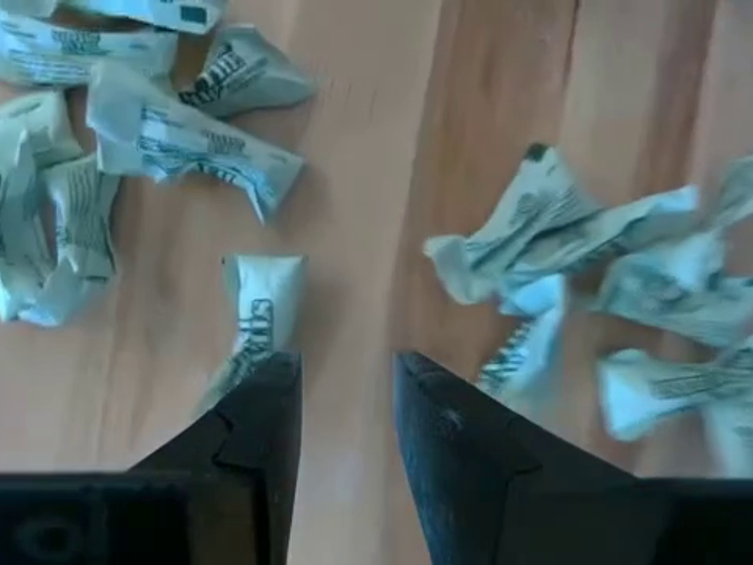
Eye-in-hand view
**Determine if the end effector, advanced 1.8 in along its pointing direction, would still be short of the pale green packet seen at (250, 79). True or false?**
true

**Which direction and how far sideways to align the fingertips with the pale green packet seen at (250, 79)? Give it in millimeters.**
left: 27 mm

